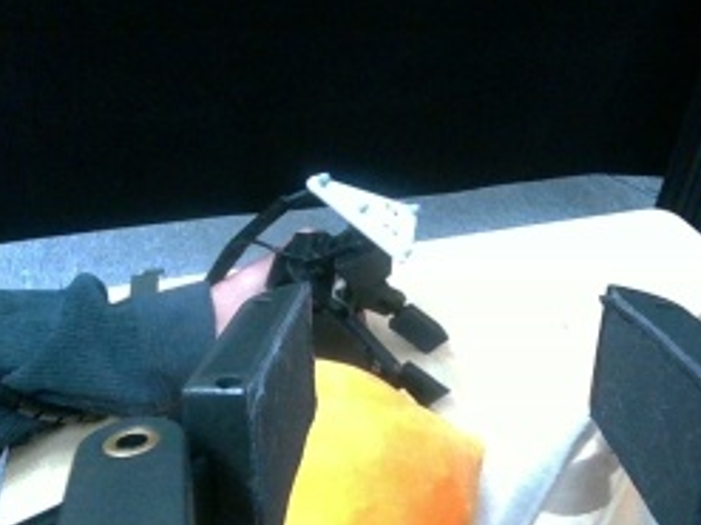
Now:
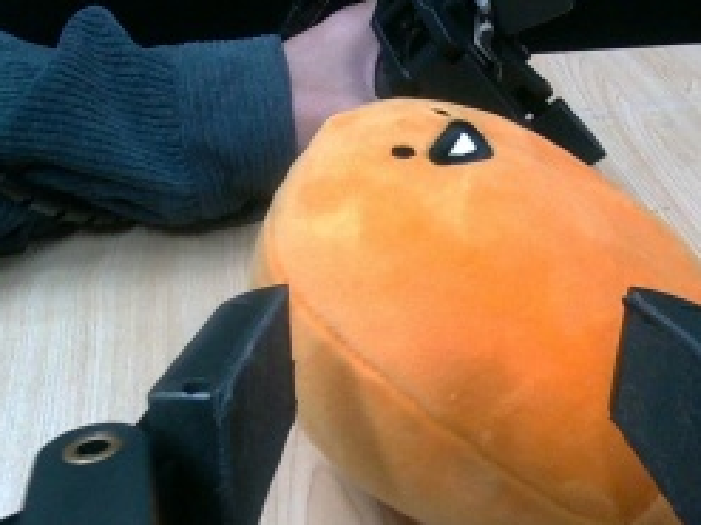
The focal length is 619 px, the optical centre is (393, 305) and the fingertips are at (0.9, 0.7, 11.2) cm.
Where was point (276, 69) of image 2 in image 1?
[206, 313]
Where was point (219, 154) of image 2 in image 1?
[169, 374]
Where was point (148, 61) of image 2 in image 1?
[120, 317]
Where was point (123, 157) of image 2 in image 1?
[103, 384]
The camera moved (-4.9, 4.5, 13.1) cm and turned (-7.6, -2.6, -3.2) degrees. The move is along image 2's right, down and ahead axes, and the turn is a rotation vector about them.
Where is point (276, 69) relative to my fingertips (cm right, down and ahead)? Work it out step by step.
Same point in image 1: (206, 313)
Lens distortion: small
Without the rotation = (206, 313) rotated by (7.6, 2.6, 3.2) degrees = (237, 221)
Disparity in y = 221 - 69 = 152 px
Pixels from centre = 221 - 305 = -84 px
Depth = (focal length * move down - pixels from centre * move ahead) / disparity = (619 * 4.5 - (-84) * 13.1) / 152 = (2785.5 - (-1100.4)) / 152 = 3885.9 / 152 = 25.6 cm
Right of the camera = (x - centre x) * depth / focal length = (276 - 393) * 25.6 / 619 = -4.8 cm
Down from the camera = (y - centre y) * depth / focal length = (69 - 305) * 25.6 / 619 = -9.8 cm
From the fingertips = (right, down, depth) - fingertips = (-4.8, -9.8, 25.6) - (0.9, 0.7, 11.2) = (-5.7, -10.5, 14.4) cm
Between the fingers? no
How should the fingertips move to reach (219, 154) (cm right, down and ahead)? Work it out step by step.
Same point in image 1: (169, 374)
Lens distortion: small
Without the rotation = (169, 374) rotated by (7.6, 2.6, 3.2) degrees = (200, 280)
Disparity in y = 280 - 154 = 126 px
Pixels from centre = 280 - 305 = -25 px
Depth = (focal length * move down - pixels from centre * move ahead) / disparity = (619 * 4.5 - (-25) * 13.1) / 126 = (2785.5 - (-327.5)) / 126 = 3113 / 126 = 24.7 cm
Right of the camera = (x - centre x) * depth / focal length = (219 - 393) * 24.7 / 619 = -6.9 cm
Down from the camera = (y - centre y) * depth / focal length = (154 - 305) * 24.7 / 619 = -6.0 cm
From the fingertips = (right, down, depth) - fingertips = (-6.9, -6.0, 24.7) - (0.9, 0.7, 11.2) = (-7.8, -6.7, 13.5) cm
Between the fingers? no
